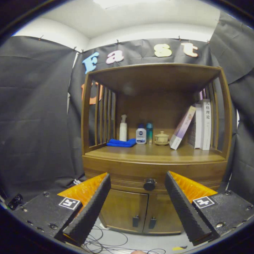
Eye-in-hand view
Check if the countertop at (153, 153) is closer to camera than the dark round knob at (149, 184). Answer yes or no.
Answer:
no
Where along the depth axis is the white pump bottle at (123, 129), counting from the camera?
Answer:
69.6 centimetres
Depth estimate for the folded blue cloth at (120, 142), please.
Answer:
59.1 centimetres
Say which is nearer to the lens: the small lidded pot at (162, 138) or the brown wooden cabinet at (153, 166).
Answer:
the brown wooden cabinet
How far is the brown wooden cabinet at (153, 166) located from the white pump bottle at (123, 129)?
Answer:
39.6 centimetres
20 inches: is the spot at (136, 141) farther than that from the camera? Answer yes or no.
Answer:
yes
